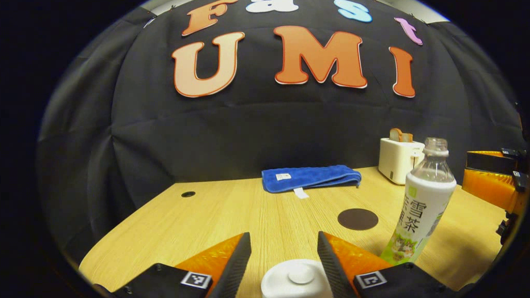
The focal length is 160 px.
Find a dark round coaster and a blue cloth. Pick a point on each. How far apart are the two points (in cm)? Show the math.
Dark round coaster: pixel (356, 219), depth ≈ 35.5 cm
Blue cloth: pixel (333, 175), depth ≈ 59.4 cm
Offset across the image ≈ 11.0 cm
Depth offset = 59.4 − 35.5 = 23.9 cm
Straight-line distance = √(offset across the image² + depth offset²) = √(11.0² + 23.9²) = 26.3 cm
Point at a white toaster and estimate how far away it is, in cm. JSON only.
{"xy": [400, 154], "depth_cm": 47.7}
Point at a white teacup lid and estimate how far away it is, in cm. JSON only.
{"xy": [304, 287], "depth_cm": 13.3}
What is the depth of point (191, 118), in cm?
57.0
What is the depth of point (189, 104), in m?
0.55
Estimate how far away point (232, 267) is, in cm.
8.6
